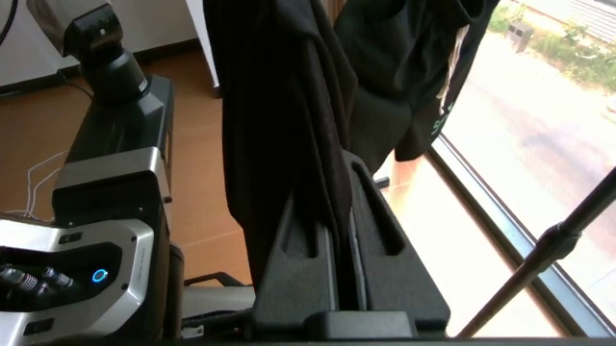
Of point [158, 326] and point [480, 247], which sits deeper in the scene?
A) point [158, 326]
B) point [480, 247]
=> B
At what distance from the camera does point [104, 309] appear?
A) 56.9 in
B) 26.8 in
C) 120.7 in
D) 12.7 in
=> D
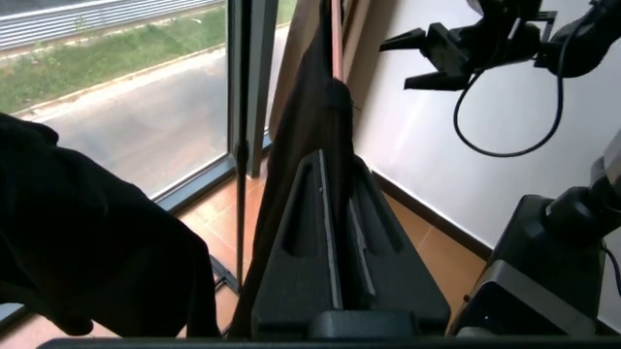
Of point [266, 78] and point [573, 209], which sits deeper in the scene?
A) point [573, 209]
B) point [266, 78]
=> B
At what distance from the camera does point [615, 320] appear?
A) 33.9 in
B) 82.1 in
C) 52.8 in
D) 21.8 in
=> C
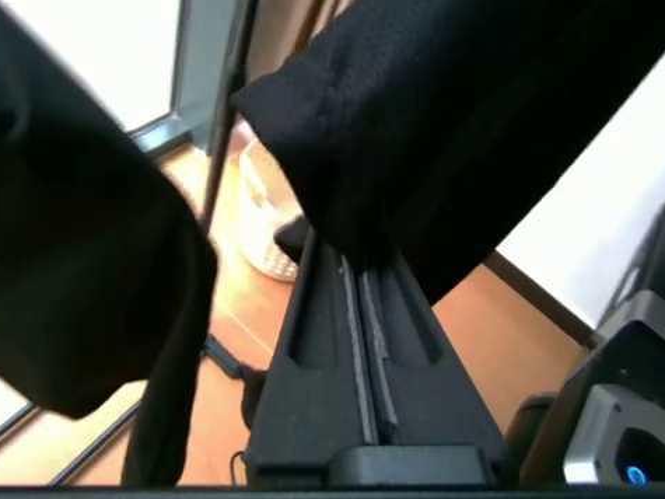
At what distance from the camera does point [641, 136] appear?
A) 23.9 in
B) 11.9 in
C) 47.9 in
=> C
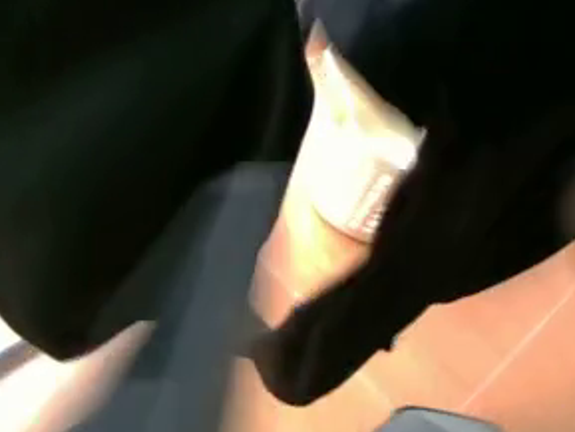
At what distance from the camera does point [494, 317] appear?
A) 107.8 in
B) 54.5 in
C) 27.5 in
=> B
